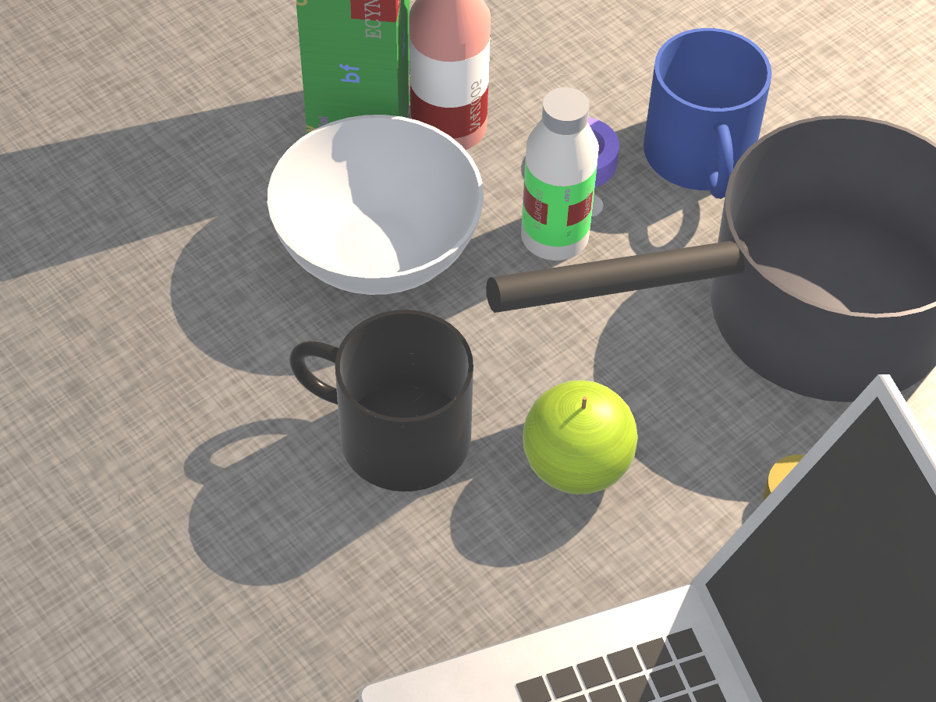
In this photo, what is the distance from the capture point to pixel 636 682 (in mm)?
1036

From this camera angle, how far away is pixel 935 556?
915mm

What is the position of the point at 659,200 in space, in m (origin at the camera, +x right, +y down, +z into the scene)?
(0.136, -0.108, 1.271)

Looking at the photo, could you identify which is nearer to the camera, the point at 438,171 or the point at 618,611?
the point at 618,611

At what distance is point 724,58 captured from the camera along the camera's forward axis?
1.28 metres

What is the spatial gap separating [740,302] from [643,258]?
88 mm

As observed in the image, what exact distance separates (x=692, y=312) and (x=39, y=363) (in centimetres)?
43.8

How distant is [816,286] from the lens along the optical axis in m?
1.22

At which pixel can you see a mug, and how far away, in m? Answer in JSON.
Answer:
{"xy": [399, 384], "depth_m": 1.168}

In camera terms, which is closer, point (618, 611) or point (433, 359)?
point (618, 611)

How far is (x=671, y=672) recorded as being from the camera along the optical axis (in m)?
1.04

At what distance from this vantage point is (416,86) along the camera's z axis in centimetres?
125.8

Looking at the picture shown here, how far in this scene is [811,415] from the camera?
116.4 cm

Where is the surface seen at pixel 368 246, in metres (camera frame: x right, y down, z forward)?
(-0.069, -0.073, 1.237)

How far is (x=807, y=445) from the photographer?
1.15 meters

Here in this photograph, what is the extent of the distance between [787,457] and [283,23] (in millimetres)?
531

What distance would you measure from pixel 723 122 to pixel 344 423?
343 mm
